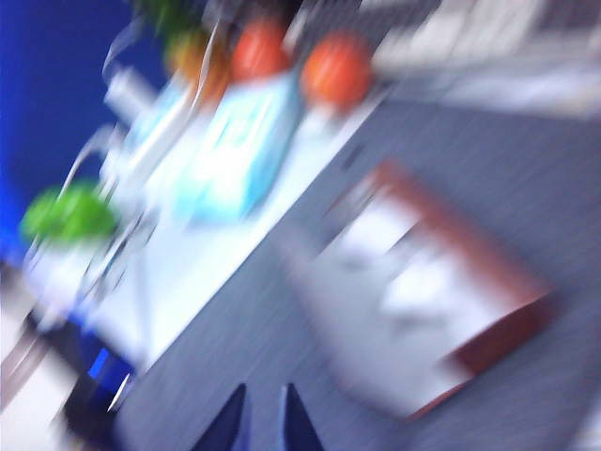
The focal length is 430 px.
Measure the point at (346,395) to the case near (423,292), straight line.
8.2 cm.
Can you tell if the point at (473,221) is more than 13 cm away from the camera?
Yes.
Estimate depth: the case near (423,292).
25.4 cm.
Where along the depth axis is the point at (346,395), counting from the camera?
27.1 cm.
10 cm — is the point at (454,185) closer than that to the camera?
No.
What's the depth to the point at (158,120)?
70.2 cm.
